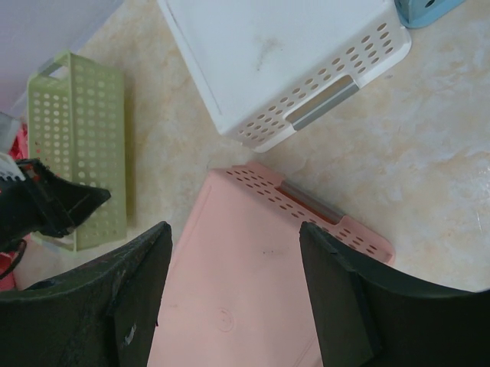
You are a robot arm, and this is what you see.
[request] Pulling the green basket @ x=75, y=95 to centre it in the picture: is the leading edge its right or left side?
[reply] right
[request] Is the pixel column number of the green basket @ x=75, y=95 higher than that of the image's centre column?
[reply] no
